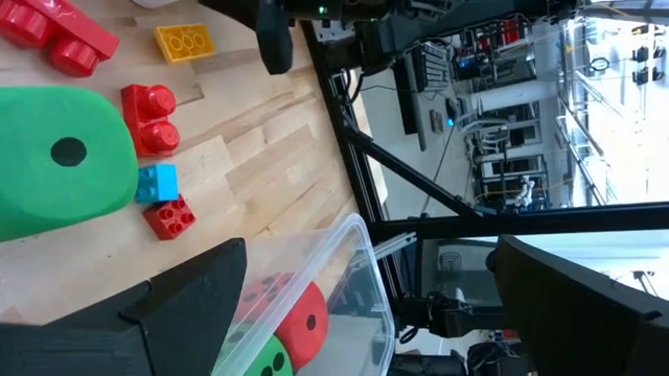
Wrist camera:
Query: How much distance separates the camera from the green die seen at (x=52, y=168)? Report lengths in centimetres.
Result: ~18.2 centimetres
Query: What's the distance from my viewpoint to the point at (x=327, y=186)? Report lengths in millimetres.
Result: ~605 millimetres
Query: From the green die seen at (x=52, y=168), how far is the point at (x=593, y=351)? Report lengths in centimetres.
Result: ~24.0 centimetres
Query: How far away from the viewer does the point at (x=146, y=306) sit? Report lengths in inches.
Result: ~2.5 inches
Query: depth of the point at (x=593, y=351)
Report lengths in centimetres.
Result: ~6.8 centimetres
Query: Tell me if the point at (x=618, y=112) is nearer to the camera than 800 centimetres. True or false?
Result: true
